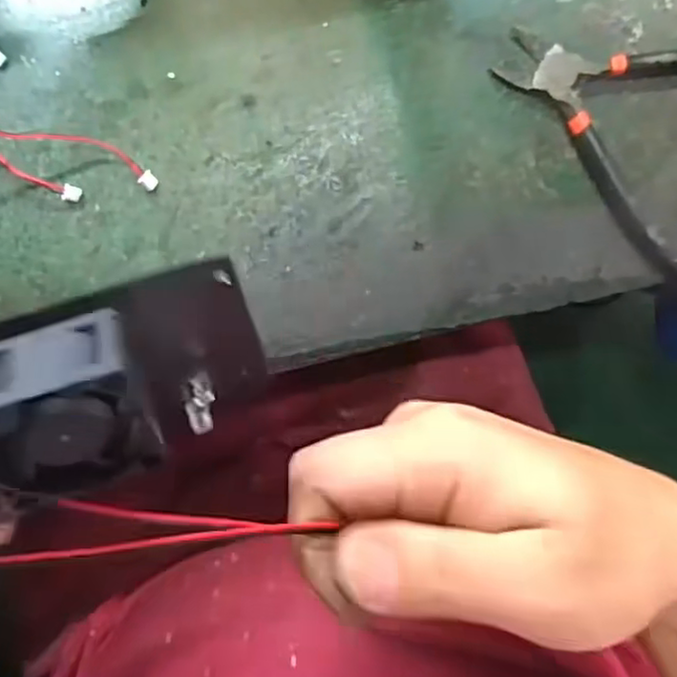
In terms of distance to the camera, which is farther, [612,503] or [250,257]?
[250,257]

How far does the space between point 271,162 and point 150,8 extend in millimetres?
106

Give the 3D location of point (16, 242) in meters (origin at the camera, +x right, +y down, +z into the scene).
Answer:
(-0.166, -0.050, 0.303)

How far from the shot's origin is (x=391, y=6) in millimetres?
309

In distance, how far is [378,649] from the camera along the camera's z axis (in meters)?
0.33

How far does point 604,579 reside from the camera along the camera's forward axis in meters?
0.22

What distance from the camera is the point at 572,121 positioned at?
315 mm

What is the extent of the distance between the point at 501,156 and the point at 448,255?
5.6cm

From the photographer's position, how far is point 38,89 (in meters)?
0.30

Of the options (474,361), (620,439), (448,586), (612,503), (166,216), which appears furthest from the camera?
(620,439)

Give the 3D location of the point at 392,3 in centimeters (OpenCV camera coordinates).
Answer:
(2.8, -17.4, 30.9)

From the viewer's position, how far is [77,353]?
5.46 inches

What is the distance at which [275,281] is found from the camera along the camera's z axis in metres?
0.32

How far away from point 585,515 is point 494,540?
31mm

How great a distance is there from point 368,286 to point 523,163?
99 millimetres

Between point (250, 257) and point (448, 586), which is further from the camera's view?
point (250, 257)

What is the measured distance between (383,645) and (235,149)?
243 millimetres

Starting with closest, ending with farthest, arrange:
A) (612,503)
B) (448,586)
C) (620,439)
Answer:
1. (448,586)
2. (612,503)
3. (620,439)

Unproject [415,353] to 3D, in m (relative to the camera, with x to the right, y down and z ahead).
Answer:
(0.058, 0.005, 0.547)

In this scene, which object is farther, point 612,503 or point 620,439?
point 620,439

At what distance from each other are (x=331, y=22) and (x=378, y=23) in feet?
0.08

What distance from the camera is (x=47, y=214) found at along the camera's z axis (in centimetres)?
30.5

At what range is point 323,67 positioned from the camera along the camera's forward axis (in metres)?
0.31
